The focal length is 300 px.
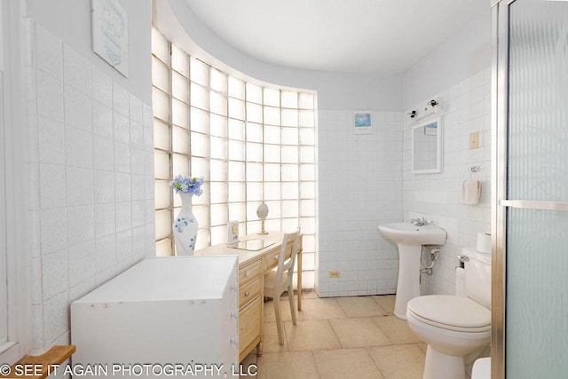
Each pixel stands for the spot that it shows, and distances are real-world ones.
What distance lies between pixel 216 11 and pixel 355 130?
5.90 feet

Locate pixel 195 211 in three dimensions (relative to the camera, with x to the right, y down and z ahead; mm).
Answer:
(-699, 176, 2365)

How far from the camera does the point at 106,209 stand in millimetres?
1093

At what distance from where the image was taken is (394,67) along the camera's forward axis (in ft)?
10.3

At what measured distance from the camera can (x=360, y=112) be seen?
328 cm

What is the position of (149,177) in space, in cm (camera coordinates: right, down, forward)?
(-68, -6, 152)

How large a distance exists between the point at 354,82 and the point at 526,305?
2732mm

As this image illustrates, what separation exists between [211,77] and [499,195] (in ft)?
7.55

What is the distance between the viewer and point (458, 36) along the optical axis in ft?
8.05

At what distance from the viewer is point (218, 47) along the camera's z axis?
8.19 feet

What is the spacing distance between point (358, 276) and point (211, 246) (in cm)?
173

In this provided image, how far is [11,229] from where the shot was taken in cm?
72

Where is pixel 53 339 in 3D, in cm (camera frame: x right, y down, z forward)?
(-62, 41, 81)

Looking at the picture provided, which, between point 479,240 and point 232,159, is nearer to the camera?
point 479,240

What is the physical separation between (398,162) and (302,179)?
1.09 m

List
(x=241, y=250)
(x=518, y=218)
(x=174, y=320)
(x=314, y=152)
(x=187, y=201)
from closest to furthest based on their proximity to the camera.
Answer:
(x=174, y=320) → (x=518, y=218) → (x=187, y=201) → (x=241, y=250) → (x=314, y=152)

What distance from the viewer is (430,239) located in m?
2.58

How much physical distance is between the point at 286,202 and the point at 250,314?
1.47 metres

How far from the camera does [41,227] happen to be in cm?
77

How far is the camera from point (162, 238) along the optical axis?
2029 mm

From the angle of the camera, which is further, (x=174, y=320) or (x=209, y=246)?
(x=209, y=246)

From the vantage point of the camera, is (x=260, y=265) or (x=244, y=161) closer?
(x=260, y=265)

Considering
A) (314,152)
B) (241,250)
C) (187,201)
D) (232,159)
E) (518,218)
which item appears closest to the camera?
(518,218)
